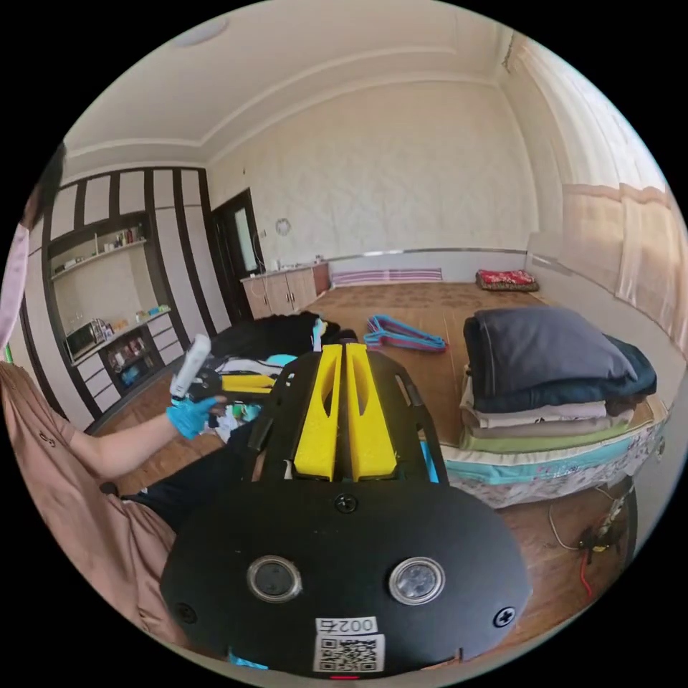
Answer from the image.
As far as I can tell, the spot at (x=279, y=187) is 2.54 metres from the camera.
The distance from the spot at (x=262, y=271) to the spot at (x=423, y=176) is 3.07 metres.
In camera coordinates, the spot at (x=262, y=271) has a depth of 3.41 metres.
The direct distance between the spot at (x=518, y=273) and the spot at (x=236, y=215) works out to 4.69 metres.
Between the spot at (x=460, y=361) and the spot at (x=423, y=176), the lens is nearest to the spot at (x=460, y=361).
The depth of the spot at (x=284, y=228) is 2.87 metres.
